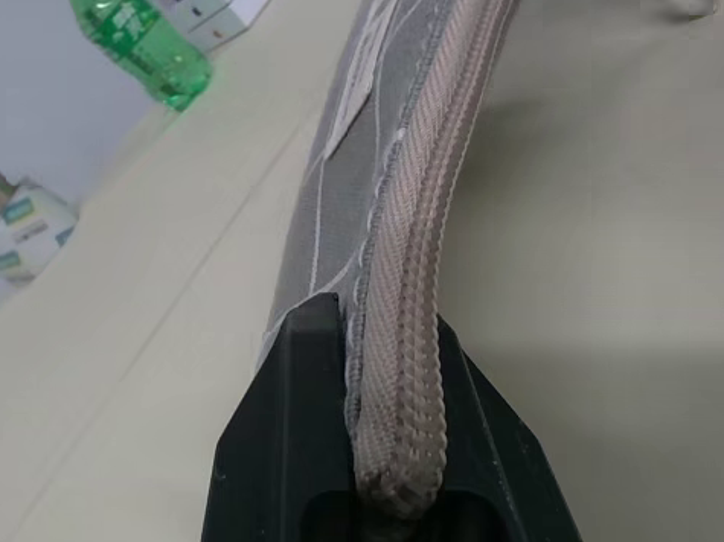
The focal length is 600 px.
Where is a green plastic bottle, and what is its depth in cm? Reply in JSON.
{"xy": [121, 22], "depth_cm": 49.4}
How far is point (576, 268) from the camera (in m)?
0.142
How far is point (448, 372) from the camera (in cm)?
6.7
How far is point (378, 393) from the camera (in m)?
0.062
